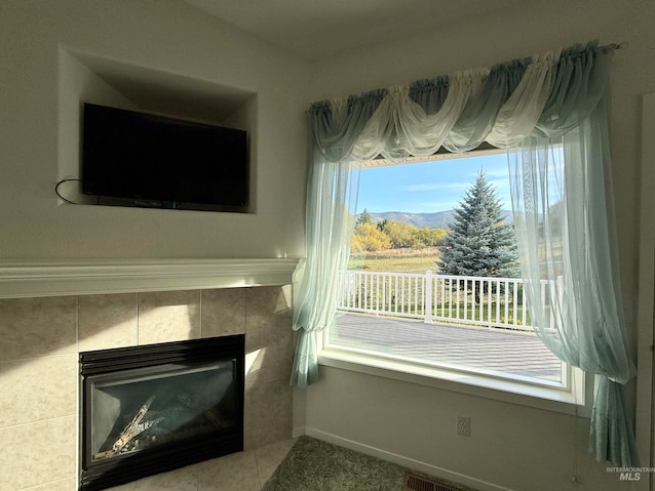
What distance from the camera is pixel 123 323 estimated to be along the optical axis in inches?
78.0

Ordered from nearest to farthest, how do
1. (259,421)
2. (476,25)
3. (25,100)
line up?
(25,100)
(476,25)
(259,421)

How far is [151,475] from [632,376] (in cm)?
266

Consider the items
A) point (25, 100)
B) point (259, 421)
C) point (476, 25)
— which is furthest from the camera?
point (259, 421)

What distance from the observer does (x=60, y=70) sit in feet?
5.67

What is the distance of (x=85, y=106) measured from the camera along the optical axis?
1.86m

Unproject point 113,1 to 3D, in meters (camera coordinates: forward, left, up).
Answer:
(1.84, 1.12, 1.28)

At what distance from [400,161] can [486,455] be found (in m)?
1.85

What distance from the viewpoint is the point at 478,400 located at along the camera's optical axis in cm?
203

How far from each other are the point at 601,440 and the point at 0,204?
299 cm

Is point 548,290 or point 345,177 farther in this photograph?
point 345,177

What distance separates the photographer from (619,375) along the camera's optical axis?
162cm

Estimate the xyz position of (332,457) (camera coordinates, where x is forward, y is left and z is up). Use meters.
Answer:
(2.33, -0.03, -1.40)

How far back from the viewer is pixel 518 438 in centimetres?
193

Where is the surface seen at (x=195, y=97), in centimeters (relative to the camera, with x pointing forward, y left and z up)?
(235, 88, 98)

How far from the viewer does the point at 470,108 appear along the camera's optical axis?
1912 mm

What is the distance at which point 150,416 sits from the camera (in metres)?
2.19

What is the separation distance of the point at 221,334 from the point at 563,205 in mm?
2086

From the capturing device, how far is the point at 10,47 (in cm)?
162

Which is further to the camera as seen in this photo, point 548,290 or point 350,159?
point 350,159

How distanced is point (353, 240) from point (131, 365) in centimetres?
160

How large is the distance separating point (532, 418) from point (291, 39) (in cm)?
268

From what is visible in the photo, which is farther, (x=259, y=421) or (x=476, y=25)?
(x=259, y=421)
